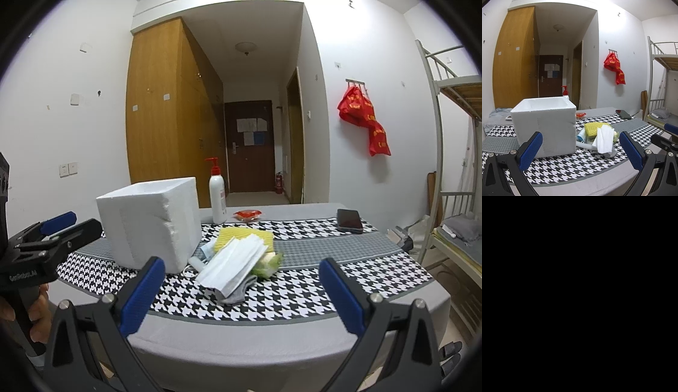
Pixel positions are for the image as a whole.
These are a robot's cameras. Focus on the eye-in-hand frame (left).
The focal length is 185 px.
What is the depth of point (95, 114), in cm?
102.0
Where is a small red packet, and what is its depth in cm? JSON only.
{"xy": [247, 214], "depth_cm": 55.9}
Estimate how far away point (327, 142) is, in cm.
133.3
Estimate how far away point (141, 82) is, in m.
1.314
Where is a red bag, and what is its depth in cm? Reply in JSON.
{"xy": [364, 120], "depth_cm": 109.1}
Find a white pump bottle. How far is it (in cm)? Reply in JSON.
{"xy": [217, 198], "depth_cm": 53.6}
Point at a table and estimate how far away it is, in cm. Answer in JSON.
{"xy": [271, 340], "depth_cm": 18.1}
